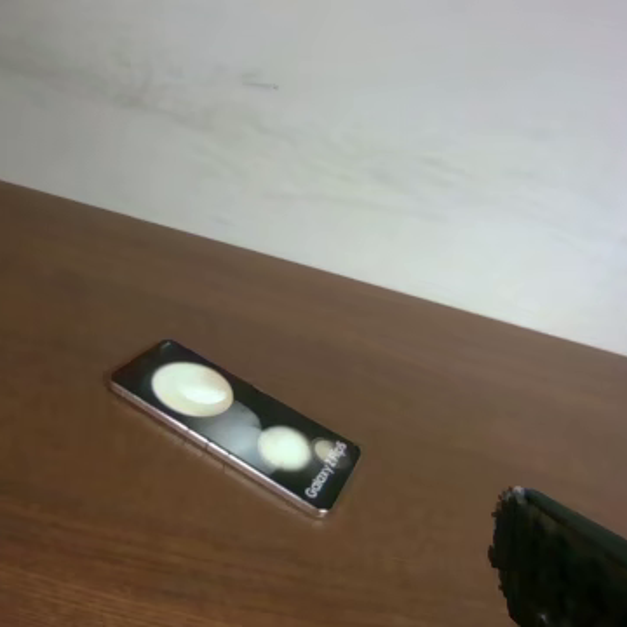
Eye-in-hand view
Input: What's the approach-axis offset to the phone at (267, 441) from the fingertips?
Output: About 21.8 cm, forward only.
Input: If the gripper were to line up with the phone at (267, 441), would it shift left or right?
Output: Right, I think.
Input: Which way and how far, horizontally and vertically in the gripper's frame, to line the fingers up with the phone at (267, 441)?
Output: Shift 1.5 cm to the right and 15.9 cm down.
